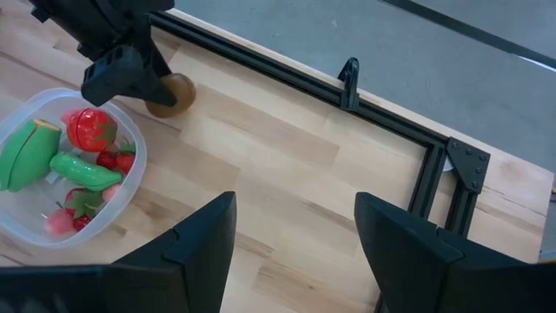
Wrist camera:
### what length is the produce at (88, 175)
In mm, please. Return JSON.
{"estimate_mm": 76}

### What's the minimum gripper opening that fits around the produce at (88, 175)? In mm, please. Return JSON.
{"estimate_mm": 25}

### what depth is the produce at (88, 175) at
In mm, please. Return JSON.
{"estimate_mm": 324}

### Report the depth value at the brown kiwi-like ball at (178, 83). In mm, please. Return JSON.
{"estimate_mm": 352}

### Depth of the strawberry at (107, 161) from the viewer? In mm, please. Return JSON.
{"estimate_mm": 347}

